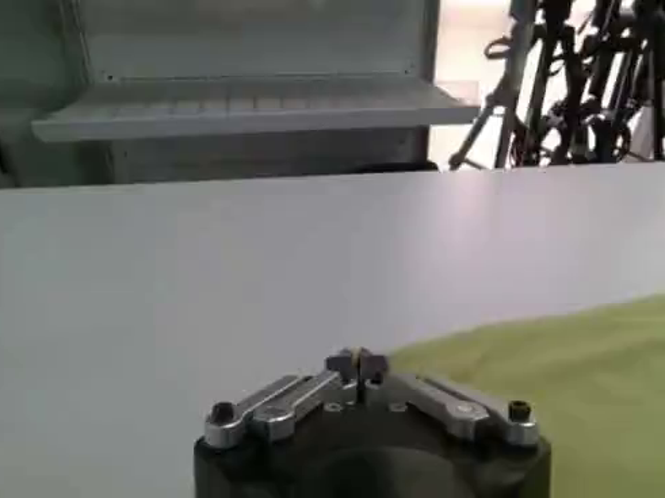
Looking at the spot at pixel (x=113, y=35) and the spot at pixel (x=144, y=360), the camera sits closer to the spot at pixel (x=144, y=360).
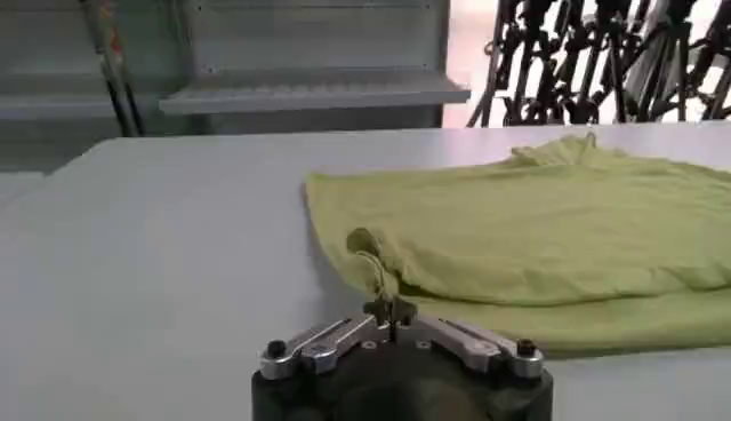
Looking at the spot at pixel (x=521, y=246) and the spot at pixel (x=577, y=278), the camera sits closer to the spot at pixel (x=577, y=278).
